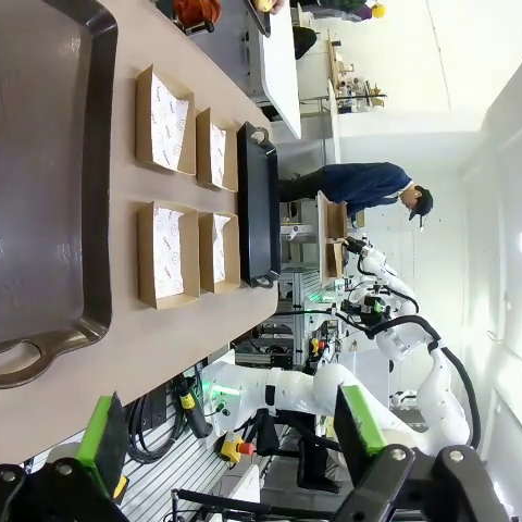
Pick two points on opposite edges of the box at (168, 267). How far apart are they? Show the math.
True size ≈ 15.5 cm
Endpoints: (167, 202), (169, 306)
Apparent size = √((169 − 167)² + (306 − 202)²) = 104 px
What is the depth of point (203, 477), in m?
0.99
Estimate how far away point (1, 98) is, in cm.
28.2
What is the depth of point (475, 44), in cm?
343.3
